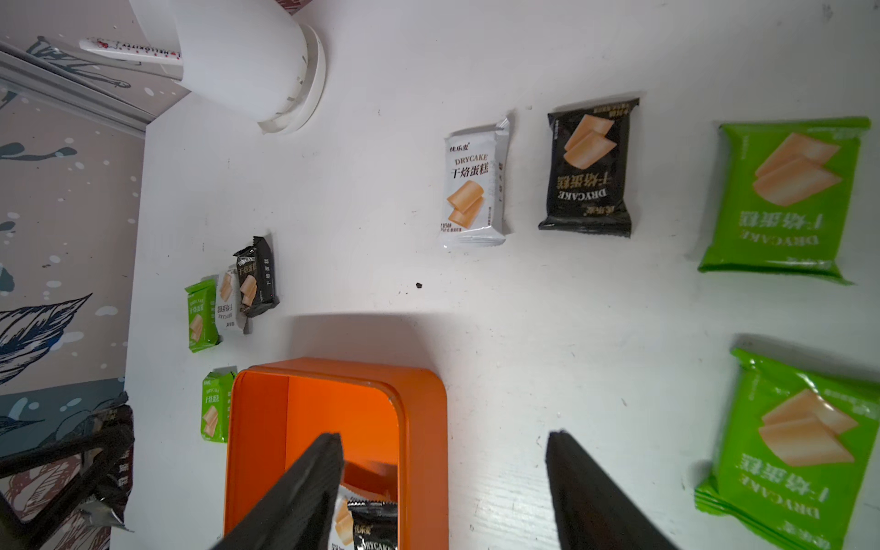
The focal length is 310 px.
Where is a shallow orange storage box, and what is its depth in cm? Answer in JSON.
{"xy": [300, 398], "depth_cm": 30.7}
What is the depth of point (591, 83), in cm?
20.8
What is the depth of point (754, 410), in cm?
14.7
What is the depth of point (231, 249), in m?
0.40
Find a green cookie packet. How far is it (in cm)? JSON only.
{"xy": [200, 293], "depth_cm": 39.1}
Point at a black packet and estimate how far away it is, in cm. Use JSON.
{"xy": [585, 189], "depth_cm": 19.1}
